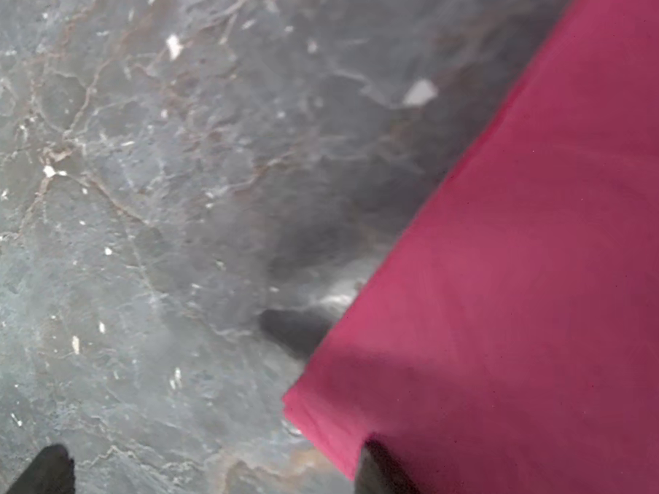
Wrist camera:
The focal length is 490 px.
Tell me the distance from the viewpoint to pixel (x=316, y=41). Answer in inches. Close to 3.3 inches.
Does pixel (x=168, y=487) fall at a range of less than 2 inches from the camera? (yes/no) no
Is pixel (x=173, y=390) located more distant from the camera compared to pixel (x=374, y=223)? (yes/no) yes
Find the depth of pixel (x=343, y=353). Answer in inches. Its depth is about 3.8 inches.
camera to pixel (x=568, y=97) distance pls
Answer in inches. I'd estimate 2.8 inches.
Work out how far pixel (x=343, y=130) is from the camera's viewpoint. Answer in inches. 3.4 inches from the camera.
